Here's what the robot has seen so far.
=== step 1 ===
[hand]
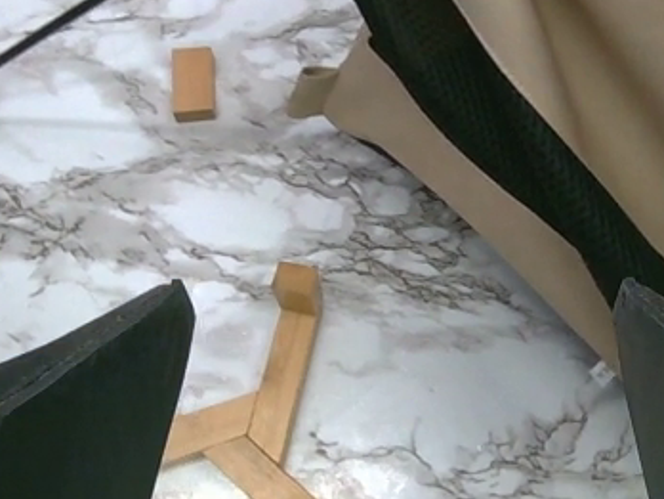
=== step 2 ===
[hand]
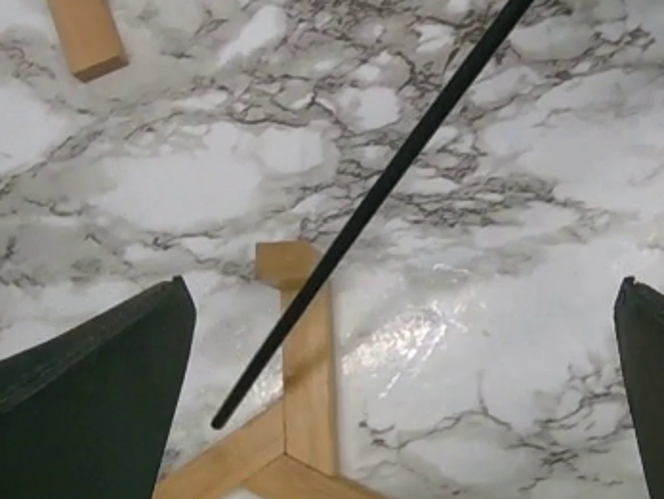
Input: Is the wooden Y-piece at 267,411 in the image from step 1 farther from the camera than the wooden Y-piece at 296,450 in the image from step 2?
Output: Yes.
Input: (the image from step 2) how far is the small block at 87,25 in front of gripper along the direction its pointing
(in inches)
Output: 8.7 inches.
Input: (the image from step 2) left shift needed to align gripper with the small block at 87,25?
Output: Yes.
